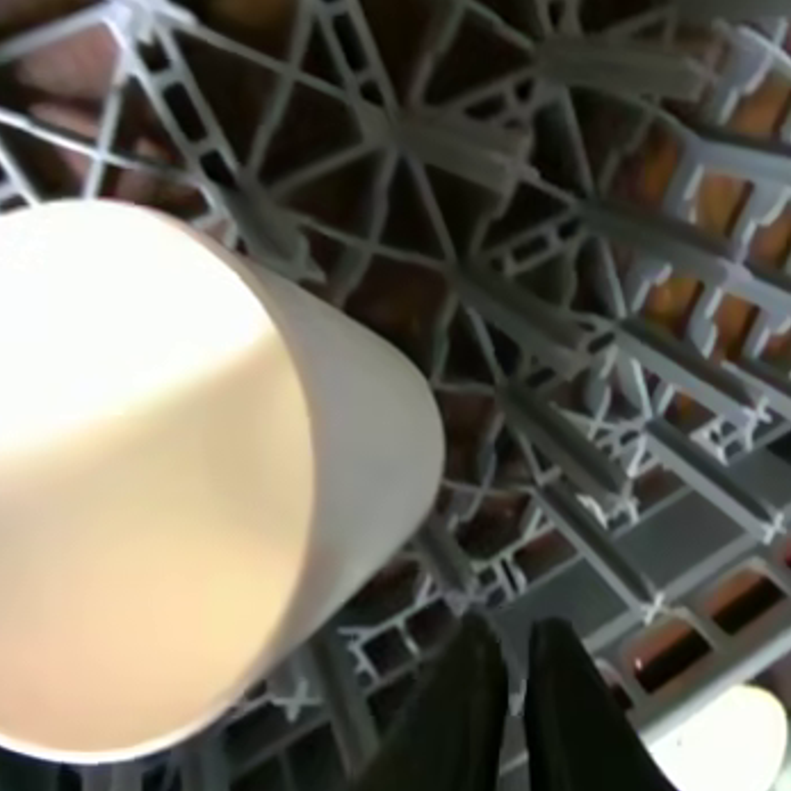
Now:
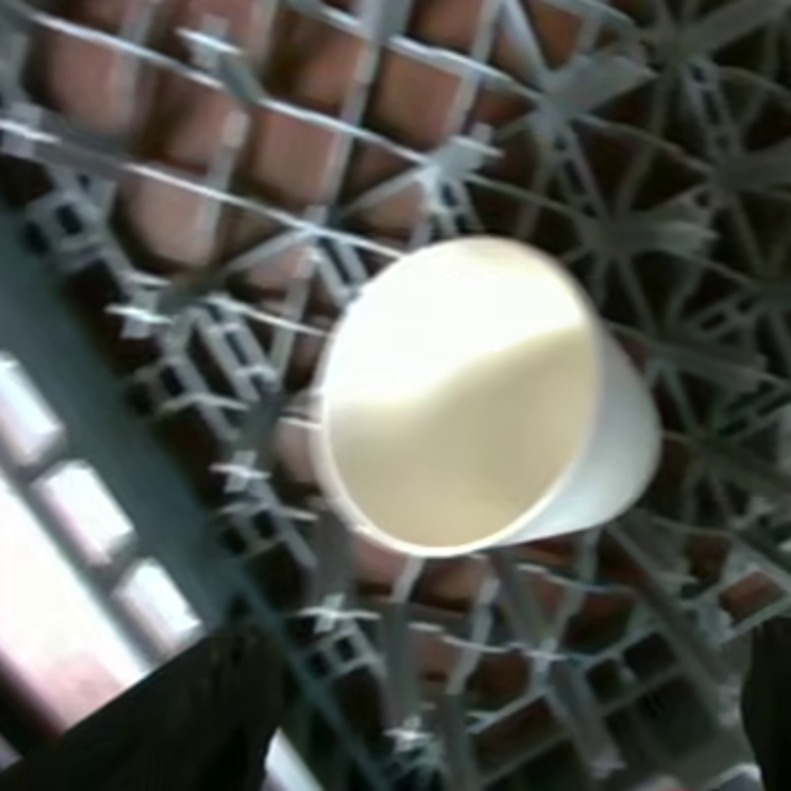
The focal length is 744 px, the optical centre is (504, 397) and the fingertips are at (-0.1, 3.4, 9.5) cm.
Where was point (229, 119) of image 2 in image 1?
out of view
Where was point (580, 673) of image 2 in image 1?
[356, 648]
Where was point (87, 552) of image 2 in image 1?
out of view
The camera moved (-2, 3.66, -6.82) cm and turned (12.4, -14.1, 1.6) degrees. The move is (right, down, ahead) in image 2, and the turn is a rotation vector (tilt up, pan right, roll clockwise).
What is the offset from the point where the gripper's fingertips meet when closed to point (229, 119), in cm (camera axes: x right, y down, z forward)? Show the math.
In image 1: out of view, so can't triangulate
Depth by eye: about 28.0 cm
Right of the camera: about -10.5 cm
Down from the camera: about -10.6 cm
From the fingertips = (right, down, depth) - fingertips = (-10.5, -10.6, 28.0) - (-0.1, 3.4, 9.5) = (-10.4, -14.0, 18.5) cm
Between the fingers? no
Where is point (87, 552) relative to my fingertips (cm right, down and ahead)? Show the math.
In image 1: out of view, so can't triangulate
Depth by eye: about 22.9 cm
Right of the camera: about -13.0 cm
Down from the camera: about 4.8 cm
From the fingertips = (right, down, depth) - fingertips = (-13.0, 4.8, 22.9) - (-0.1, 3.4, 9.5) = (-12.9, 1.4, 13.4) cm
Between the fingers? no
